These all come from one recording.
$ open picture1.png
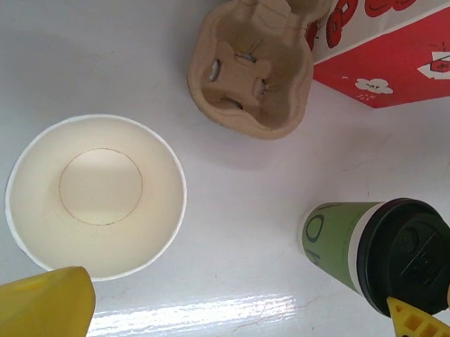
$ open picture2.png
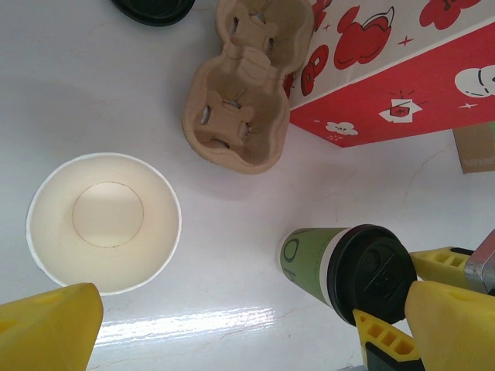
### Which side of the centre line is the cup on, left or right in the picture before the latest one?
right

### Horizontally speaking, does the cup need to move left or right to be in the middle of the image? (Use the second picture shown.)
left

